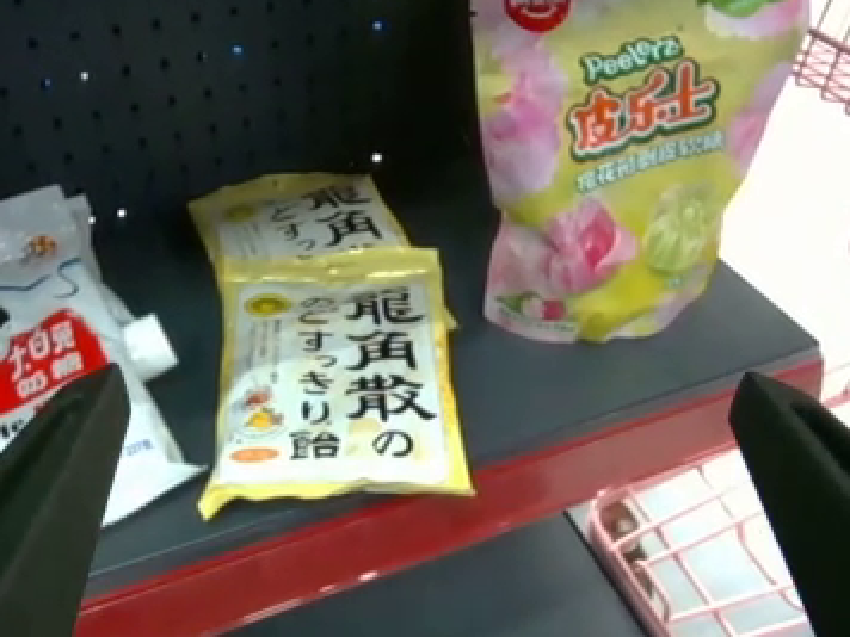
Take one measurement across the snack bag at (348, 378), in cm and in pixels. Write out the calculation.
Real size ≈ 12.0 cm
Edges: (221, 391), (447, 368)
Size in the image = √((447 - 221)² + (391 - 368)²) = 227 px
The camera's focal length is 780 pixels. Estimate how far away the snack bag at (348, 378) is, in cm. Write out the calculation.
Distance = focal length × real size / size in the image = 780 × 12.0 / 227 = 41.2 cm
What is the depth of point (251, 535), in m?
0.378
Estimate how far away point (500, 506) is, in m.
0.427
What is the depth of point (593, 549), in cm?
84.4
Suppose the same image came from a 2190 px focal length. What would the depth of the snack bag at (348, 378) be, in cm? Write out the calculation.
Distance = focal length × real size / size in the image = 2190 × 12.0 / 227 = 115.8 cm
